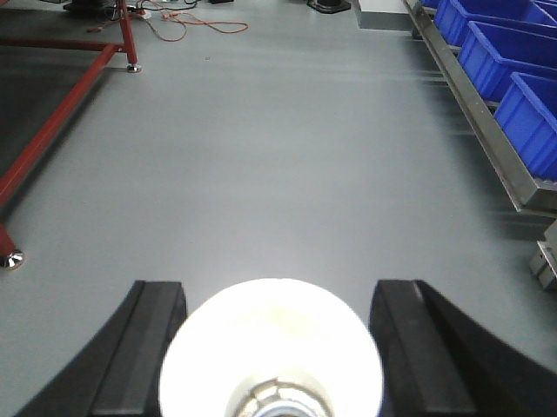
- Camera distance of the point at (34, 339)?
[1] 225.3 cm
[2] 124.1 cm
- [2] 124.1 cm
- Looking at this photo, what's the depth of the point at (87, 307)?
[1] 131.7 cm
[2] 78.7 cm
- [1] 131.7 cm
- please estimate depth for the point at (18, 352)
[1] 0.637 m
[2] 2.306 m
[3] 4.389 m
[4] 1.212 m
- [4] 1.212 m
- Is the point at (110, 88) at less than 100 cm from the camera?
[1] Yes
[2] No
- [2] No
